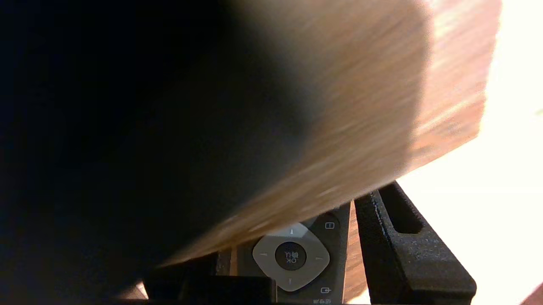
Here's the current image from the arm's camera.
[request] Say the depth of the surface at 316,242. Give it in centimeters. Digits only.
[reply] 9.4
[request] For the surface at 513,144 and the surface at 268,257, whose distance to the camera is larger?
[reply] surface at 513,144
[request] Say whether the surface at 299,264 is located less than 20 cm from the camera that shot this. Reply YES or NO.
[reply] YES
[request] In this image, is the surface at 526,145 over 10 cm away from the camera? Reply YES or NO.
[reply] YES
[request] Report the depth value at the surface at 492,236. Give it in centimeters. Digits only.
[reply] 15.4
